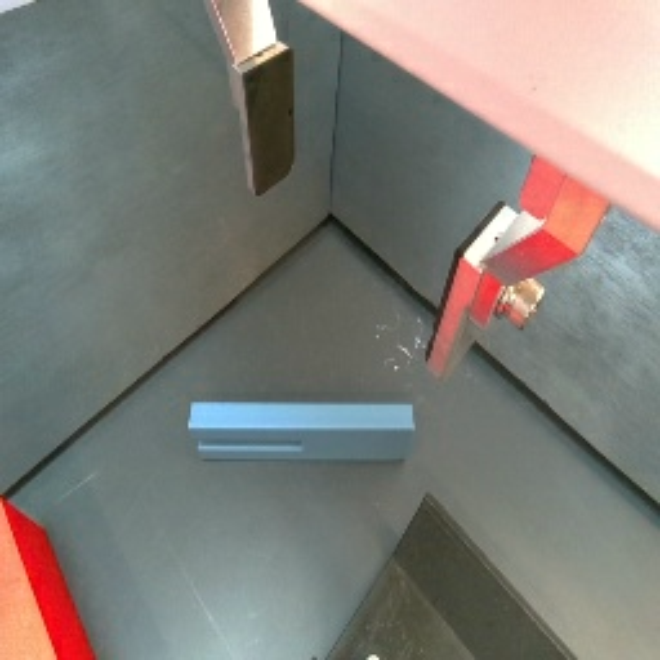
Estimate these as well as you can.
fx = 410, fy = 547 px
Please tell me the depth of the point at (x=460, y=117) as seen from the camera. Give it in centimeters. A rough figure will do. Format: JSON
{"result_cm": 35}
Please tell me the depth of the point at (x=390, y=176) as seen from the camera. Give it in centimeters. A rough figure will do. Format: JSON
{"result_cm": 38}
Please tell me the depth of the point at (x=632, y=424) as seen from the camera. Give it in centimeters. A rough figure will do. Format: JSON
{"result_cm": 28}
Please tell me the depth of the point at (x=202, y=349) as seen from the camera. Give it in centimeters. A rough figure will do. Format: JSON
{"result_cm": 34}
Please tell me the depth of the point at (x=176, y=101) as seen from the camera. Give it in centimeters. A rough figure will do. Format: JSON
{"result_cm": 33}
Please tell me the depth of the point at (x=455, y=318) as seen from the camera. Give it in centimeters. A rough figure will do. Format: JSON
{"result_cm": 12}
